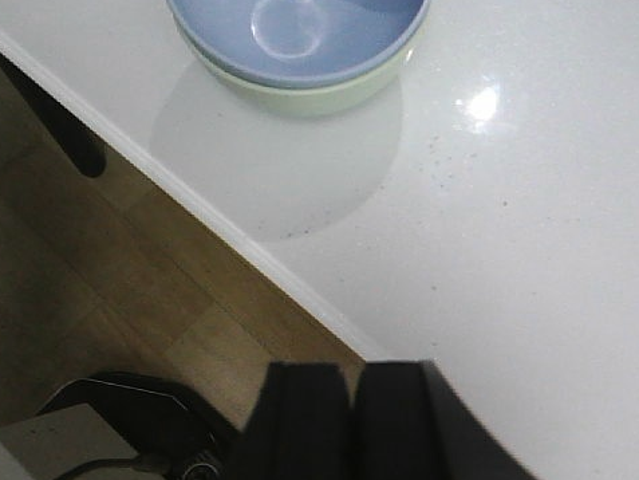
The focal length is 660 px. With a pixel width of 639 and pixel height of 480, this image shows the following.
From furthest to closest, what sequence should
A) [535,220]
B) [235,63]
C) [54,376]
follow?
1. [54,376]
2. [535,220]
3. [235,63]

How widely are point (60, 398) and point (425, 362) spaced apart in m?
1.035

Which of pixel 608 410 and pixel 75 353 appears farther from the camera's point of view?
pixel 75 353

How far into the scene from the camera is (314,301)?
1.118ft

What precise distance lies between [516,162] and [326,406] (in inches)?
11.55

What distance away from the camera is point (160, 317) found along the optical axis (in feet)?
3.786

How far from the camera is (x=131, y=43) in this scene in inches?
15.91

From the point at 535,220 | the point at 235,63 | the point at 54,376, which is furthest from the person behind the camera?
the point at 54,376

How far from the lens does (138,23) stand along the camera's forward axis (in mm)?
409

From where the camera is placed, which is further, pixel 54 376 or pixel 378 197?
pixel 54 376

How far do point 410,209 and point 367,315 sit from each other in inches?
2.48

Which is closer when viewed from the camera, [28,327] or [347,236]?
[347,236]

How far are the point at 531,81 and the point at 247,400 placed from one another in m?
0.832

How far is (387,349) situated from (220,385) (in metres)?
0.822

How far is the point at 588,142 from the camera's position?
1.190 feet

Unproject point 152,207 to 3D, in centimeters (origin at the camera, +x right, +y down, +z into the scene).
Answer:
(-30.8, -6.1, 122.9)

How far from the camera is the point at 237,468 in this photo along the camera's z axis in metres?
0.084

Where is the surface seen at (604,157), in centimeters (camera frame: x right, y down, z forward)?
(15.6, -4.5, 35.9)

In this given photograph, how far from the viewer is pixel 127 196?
124.0cm

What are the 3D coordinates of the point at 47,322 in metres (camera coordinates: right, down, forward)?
(-0.470, 0.142, 1.166)

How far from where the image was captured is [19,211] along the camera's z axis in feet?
4.082

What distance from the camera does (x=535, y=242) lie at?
343mm

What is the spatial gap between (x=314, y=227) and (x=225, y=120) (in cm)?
8.5
